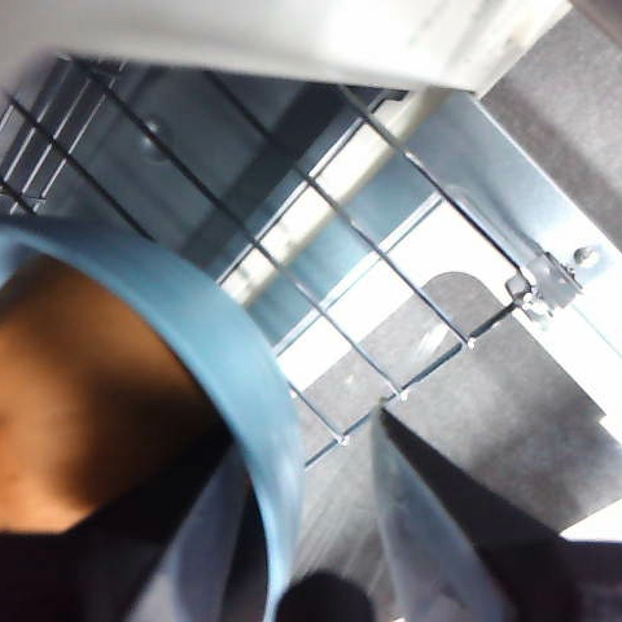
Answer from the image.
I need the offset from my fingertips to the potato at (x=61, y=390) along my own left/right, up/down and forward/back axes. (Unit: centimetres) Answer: Left by 4.7 cm, then up by 1.9 cm, then back by 1.9 cm
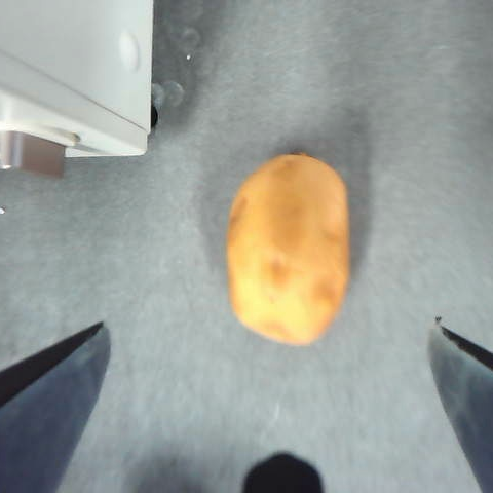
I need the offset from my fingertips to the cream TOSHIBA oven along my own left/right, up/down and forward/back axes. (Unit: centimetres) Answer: Left by 8.5 cm, then up by 7.0 cm, then forward by 6.7 cm
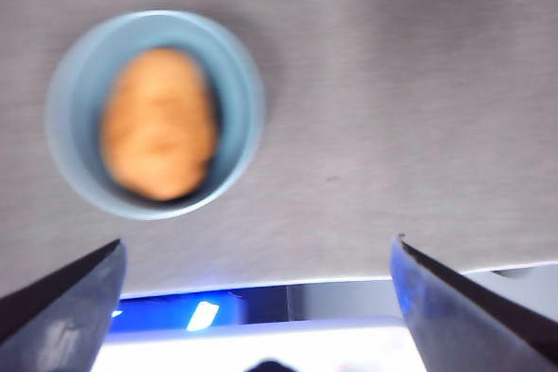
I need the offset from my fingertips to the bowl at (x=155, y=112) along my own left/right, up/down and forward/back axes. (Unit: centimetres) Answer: Left by 6.2 cm, then up by 1.4 cm, then forward by 12.4 cm
